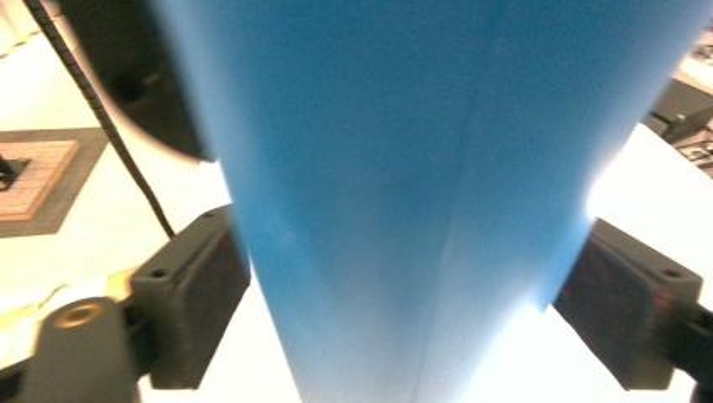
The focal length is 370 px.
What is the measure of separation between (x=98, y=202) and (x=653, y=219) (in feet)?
4.811

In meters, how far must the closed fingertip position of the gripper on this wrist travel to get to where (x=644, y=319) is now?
0.066

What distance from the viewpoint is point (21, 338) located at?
0.342 meters

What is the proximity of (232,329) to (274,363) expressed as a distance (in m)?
0.041

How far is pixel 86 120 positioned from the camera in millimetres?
1587

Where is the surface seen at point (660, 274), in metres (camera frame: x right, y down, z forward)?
(0.054, 0.013, 0.064)

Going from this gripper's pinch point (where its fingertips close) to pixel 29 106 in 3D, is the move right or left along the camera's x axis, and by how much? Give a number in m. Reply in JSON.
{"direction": "left", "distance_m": 1.492}

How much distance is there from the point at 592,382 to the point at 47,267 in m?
1.335

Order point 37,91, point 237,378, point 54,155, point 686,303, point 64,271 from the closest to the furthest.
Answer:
1. point 686,303
2. point 237,378
3. point 64,271
4. point 54,155
5. point 37,91

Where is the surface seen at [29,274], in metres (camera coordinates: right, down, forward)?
(-0.934, 0.211, 1.039)

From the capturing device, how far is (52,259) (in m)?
1.075

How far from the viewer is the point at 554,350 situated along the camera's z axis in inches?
10.27

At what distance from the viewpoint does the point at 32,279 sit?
3.372 ft

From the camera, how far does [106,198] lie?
125.2 cm

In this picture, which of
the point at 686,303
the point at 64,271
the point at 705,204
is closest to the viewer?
the point at 686,303

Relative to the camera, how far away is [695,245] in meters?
0.337

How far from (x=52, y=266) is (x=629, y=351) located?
137.4cm

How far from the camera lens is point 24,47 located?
81.62 inches

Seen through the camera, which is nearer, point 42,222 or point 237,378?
point 237,378

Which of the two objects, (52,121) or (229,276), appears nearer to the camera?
(229,276)

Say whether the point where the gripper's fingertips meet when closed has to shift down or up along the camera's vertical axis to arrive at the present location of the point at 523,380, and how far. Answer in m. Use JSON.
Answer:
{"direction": "down", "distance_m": 0.115}

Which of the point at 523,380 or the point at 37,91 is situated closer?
the point at 523,380

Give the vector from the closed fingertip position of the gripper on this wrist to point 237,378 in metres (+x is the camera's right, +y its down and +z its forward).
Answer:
(-0.087, 0.111, 0.128)

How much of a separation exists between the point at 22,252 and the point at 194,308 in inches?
55.93

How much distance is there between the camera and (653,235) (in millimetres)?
344

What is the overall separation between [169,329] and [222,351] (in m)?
0.215

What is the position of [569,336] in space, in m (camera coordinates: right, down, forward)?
(0.158, 0.101, 0.269)
